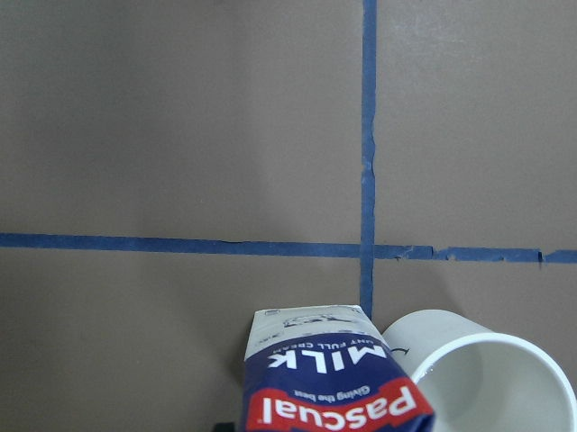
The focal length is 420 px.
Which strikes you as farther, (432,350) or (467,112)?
(467,112)

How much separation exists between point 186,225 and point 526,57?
0.275 metres

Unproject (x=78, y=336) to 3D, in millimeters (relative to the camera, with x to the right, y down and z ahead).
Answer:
(-146, 82, 290)

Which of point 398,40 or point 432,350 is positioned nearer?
point 432,350

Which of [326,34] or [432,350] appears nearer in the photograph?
[432,350]

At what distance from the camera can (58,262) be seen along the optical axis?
0.955ft

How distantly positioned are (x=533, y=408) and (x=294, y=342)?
5.66 inches

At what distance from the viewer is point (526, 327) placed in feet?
0.988

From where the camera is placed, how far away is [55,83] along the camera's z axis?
11.59 inches

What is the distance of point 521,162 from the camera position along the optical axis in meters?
0.304

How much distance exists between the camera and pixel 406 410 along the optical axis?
155mm

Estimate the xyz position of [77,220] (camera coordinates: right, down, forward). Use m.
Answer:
(-0.148, 0.001, 0.292)

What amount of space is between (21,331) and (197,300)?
12.4 centimetres

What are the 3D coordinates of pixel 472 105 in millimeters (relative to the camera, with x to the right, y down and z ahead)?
(133, -82, 303)

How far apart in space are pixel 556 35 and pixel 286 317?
0.932 feet

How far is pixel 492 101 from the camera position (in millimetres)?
304

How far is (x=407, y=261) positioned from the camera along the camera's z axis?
0.981 ft

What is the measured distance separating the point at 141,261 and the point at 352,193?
0.511 ft

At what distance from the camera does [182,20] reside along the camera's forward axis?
0.978 ft

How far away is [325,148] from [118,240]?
6.27 inches

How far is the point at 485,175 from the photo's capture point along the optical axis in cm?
30.3
